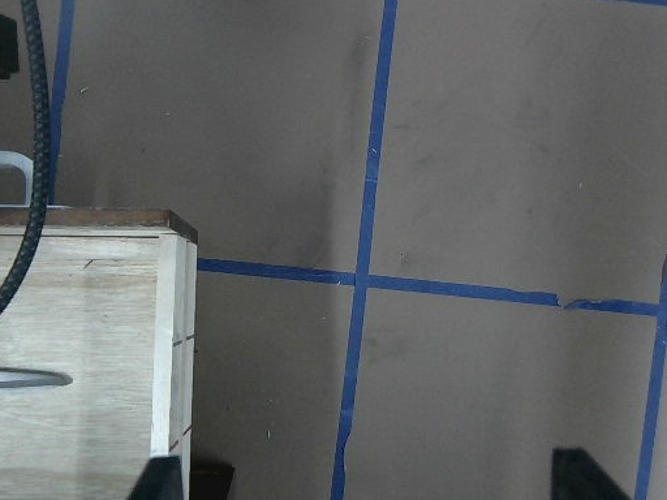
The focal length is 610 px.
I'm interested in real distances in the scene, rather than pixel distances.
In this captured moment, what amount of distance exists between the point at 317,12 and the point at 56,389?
32.1 centimetres

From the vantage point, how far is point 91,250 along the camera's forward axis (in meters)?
0.349

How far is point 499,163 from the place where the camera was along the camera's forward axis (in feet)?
1.541

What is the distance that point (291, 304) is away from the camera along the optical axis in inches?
18.40

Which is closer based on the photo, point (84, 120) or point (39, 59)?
point (39, 59)

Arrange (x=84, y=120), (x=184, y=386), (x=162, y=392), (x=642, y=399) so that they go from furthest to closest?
1. (x=642, y=399)
2. (x=84, y=120)
3. (x=184, y=386)
4. (x=162, y=392)

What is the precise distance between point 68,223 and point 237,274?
0.187 m

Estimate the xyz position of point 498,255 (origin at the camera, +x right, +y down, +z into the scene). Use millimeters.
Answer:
(128, 5, 473)

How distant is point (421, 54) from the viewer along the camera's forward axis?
46.3 centimetres

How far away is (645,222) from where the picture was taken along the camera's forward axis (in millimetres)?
477

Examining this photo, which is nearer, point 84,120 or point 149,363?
point 149,363

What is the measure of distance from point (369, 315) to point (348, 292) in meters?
0.024

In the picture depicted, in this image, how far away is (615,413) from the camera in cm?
48.3

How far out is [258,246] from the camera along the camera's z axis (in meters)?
0.464

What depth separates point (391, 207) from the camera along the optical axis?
46.7 cm

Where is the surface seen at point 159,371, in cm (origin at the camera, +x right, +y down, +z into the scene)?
(-8.7, 6.1, 30.2)

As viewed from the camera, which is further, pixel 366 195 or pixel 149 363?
pixel 366 195

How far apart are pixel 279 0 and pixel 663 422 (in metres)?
0.445

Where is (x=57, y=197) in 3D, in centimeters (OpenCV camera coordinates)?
(-21.0, -4.0, 45.6)

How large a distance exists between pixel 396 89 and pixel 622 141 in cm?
18.0

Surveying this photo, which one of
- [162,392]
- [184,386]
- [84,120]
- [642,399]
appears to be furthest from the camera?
[642,399]

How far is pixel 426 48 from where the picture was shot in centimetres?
46.3

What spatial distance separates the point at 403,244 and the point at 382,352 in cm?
8.6
